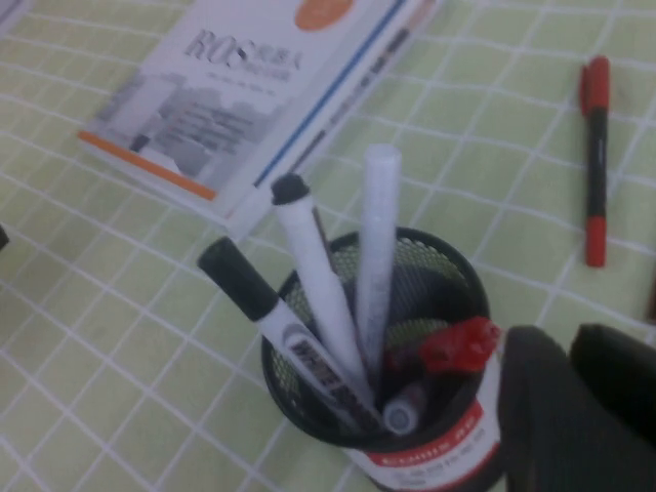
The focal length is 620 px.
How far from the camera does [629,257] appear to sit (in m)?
0.315

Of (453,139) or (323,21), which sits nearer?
(453,139)

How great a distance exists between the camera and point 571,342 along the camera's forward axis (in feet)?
0.345

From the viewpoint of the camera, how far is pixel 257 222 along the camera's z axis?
43.2 cm

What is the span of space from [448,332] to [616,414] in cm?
12.4

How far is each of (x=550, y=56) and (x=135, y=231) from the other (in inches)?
12.64

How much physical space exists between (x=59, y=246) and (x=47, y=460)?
0.183 m

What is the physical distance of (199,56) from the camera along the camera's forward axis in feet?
1.671

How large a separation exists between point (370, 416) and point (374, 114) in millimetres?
251

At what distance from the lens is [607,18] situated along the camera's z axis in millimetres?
407

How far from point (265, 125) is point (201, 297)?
4.98 inches

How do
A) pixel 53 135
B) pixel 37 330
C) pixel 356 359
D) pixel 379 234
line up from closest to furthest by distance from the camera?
pixel 379 234, pixel 356 359, pixel 37 330, pixel 53 135

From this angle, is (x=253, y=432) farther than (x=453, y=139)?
No

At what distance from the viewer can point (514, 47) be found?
427 mm

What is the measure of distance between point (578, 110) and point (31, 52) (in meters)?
0.623

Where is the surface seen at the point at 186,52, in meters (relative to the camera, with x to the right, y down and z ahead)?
(-0.112, -0.167, 0.520)

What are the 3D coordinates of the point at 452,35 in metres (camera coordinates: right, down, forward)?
(0.098, -0.160, 0.458)

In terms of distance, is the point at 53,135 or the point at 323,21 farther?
the point at 53,135

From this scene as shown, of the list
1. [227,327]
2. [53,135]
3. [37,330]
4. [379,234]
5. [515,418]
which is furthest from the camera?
[53,135]

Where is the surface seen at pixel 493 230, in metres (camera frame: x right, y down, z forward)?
(0.099, -0.013, 0.355)

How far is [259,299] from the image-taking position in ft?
0.761

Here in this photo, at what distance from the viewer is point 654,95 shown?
0.362 metres

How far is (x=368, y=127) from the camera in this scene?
1.448 feet
